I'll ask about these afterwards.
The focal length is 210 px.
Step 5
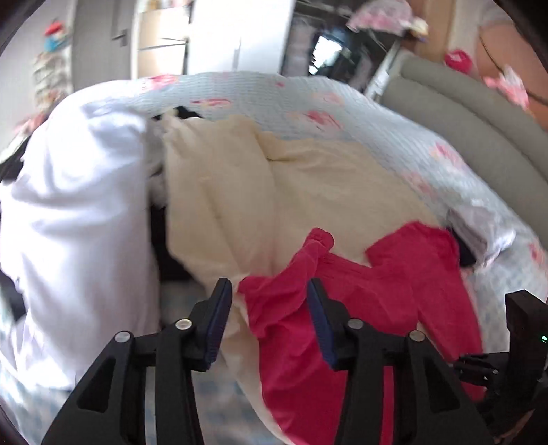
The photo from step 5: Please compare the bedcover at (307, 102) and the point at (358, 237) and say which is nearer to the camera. Pretty sure it's the point at (358, 237).
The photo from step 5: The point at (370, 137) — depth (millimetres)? Roughly 619 mm from the viewpoint.
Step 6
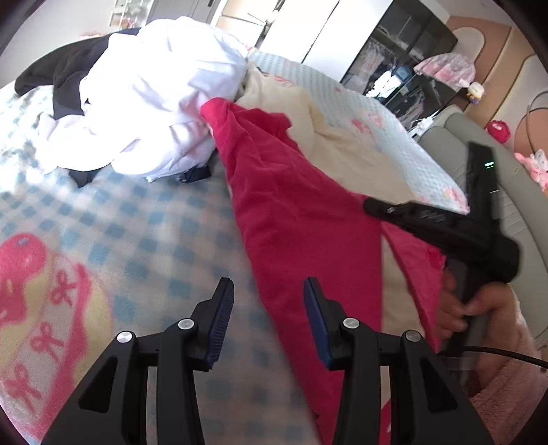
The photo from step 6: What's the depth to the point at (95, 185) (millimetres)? The depth is 147 mm.
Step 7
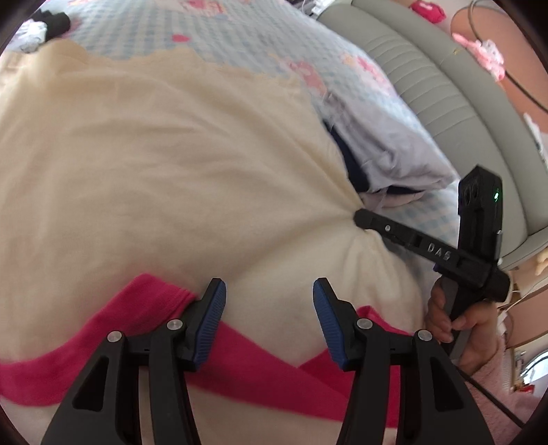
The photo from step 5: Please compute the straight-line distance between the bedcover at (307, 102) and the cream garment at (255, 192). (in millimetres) About 632 mm, straight-line.
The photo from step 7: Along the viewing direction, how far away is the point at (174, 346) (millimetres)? Depth: 61 mm.
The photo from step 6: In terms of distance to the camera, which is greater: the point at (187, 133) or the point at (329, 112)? Probably the point at (329, 112).
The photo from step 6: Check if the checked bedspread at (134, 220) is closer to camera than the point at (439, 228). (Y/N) N
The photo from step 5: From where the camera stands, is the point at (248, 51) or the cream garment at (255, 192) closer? The cream garment at (255, 192) is closer to the camera.
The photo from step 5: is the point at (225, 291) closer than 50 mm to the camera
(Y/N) N
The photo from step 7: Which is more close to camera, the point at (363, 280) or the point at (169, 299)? The point at (169, 299), I think.
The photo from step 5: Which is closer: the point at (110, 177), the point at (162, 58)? The point at (110, 177) is closer to the camera.
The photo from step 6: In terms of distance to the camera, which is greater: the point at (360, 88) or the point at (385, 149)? It would be the point at (360, 88).
